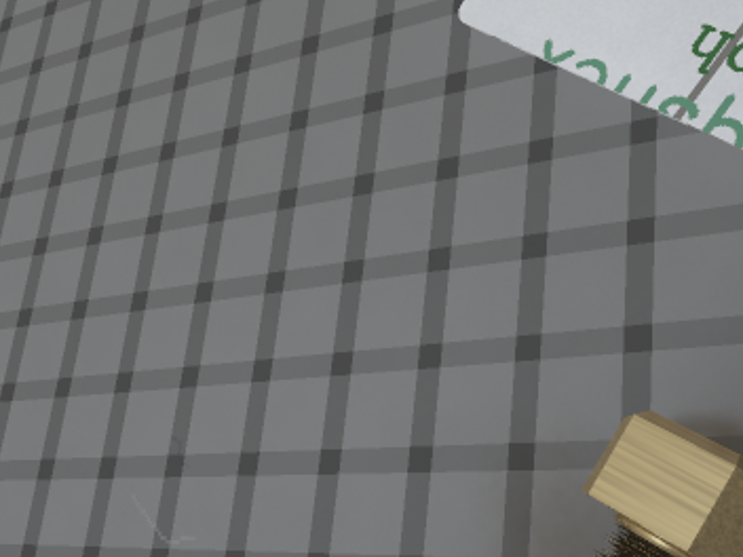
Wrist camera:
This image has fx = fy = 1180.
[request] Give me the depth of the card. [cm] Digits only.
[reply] 19.1
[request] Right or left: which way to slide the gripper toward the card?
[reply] right
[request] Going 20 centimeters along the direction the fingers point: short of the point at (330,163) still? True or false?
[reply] false
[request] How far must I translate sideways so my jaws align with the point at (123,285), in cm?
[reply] left by 4.6
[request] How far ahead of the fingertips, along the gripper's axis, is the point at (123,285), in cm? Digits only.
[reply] 13.7
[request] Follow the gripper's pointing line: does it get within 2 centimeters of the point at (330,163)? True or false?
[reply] false
